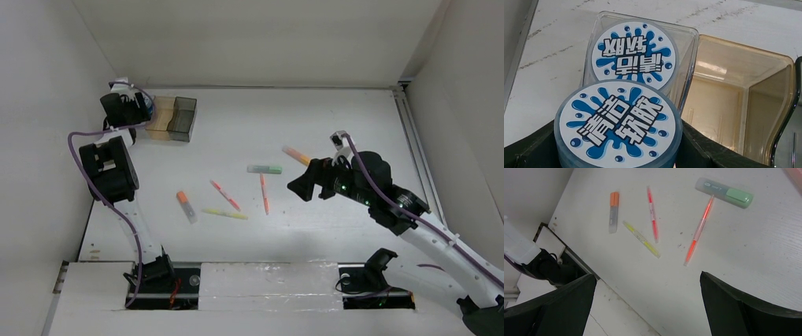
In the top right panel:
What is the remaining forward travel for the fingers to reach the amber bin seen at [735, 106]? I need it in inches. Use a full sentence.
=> For the fingertips to be even with the amber bin seen at [735, 106], the arm must advance 2.3 inches.
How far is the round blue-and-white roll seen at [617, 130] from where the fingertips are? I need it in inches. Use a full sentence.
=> The straight-line distance between the gripper tips and the round blue-and-white roll seen at [617, 130] is 1.9 inches.
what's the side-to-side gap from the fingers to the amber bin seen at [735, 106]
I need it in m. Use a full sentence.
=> The lateral shift required before the jaws line up with the amber bin seen at [735, 106] is 0.112 metres to the right.
